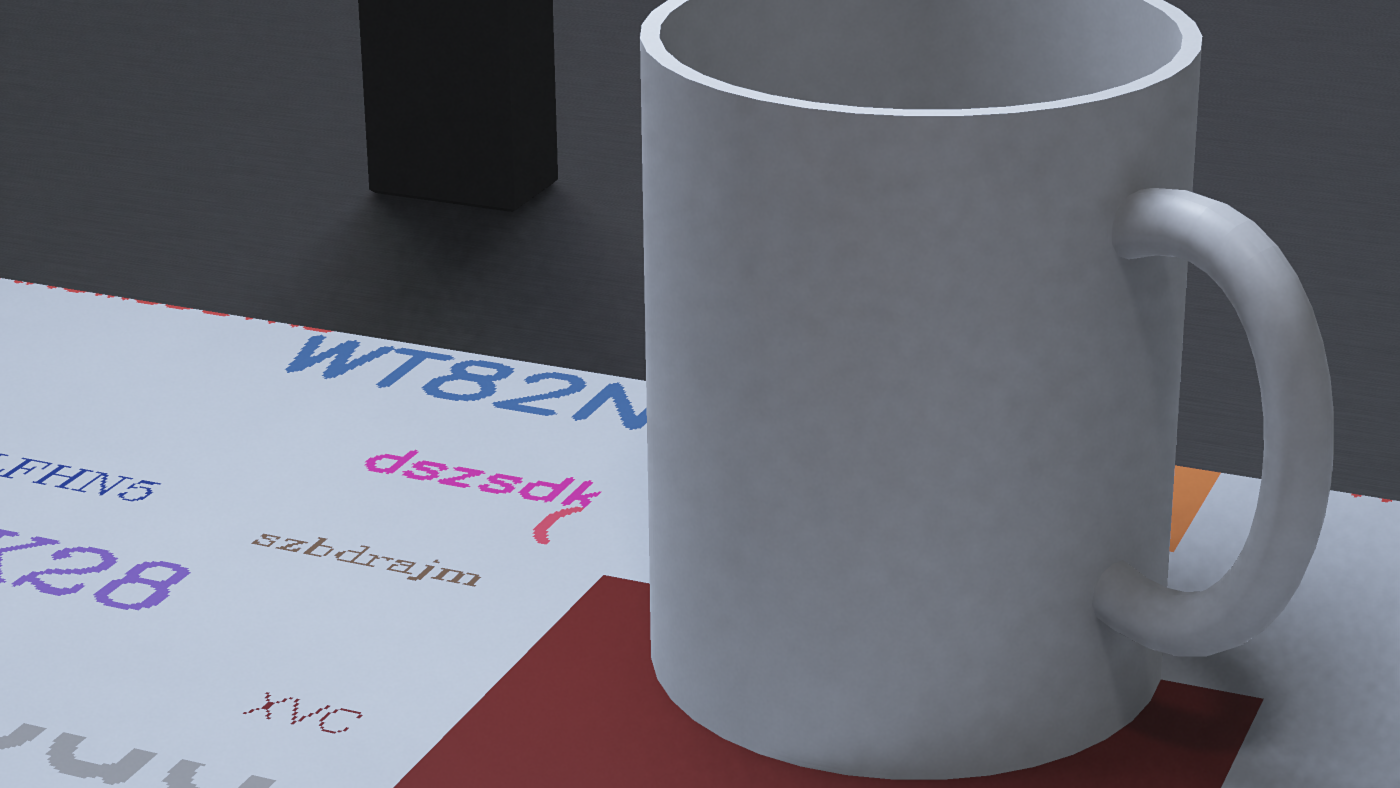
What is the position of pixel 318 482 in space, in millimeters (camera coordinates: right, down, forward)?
(-74, 17, 548)

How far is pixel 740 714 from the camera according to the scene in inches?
17.82

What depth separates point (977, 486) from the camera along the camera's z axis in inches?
16.74

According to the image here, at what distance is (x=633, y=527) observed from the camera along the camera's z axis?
52.8 cm

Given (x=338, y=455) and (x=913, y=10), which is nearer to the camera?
(x=913, y=10)

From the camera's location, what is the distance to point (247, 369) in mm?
600

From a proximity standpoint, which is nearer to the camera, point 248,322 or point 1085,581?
point 1085,581

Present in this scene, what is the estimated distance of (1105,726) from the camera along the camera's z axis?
1.492 feet

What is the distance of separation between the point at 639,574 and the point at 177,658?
8.4 centimetres

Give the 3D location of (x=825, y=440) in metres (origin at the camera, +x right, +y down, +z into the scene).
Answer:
(0.019, 0.007, 0.425)

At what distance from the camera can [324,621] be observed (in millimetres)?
495

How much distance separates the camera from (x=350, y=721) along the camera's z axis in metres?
0.46

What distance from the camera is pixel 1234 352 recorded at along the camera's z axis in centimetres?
219.8

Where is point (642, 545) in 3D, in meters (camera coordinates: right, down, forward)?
(-0.011, 0.028, 0.522)

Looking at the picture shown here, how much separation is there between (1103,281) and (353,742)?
0.14 metres

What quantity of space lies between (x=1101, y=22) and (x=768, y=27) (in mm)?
55

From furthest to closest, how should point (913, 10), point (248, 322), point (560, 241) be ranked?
point (560, 241) > point (248, 322) > point (913, 10)

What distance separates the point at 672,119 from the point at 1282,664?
14.4 cm

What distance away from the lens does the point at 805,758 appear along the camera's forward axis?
1.470 ft

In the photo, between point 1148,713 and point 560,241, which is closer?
point 1148,713

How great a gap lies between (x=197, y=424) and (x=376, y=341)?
0.05m

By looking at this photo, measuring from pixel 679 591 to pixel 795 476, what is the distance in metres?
0.04

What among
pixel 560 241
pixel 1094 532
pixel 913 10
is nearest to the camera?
pixel 1094 532
